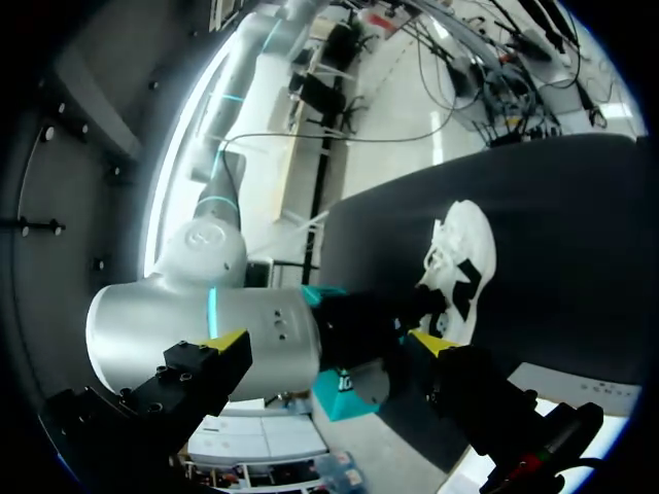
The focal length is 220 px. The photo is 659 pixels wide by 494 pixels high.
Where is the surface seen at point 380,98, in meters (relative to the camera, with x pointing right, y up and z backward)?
(0.612, 1.865, -2.097)

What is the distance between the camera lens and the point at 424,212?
488 mm

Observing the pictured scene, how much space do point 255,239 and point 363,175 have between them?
1788mm

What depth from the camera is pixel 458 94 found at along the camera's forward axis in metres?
0.757

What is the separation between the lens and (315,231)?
3.468 meters

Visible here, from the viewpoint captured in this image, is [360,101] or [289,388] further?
[360,101]

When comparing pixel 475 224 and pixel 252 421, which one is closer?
pixel 475 224

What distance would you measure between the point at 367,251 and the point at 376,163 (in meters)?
1.722

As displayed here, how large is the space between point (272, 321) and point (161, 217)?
3.415 metres

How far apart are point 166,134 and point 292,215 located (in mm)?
2331

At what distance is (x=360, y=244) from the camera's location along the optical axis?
75.2 centimetres

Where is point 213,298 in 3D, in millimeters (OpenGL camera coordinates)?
(-84, -34, -140)

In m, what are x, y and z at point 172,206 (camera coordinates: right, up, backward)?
(-2.303, 0.677, -2.529)

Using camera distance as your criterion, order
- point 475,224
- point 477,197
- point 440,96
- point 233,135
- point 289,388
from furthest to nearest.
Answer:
point 233,135
point 440,96
point 477,197
point 475,224
point 289,388

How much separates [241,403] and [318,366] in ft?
11.810

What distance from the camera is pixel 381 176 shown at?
201.2 cm

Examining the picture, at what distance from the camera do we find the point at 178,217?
2584 millimetres

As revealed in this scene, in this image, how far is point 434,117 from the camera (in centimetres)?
136.3

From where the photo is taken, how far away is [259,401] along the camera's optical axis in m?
2.762

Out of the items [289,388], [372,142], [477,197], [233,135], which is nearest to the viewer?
[289,388]

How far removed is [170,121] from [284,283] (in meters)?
3.159

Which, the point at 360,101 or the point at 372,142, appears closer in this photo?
the point at 372,142

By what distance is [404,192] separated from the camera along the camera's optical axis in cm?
57.0
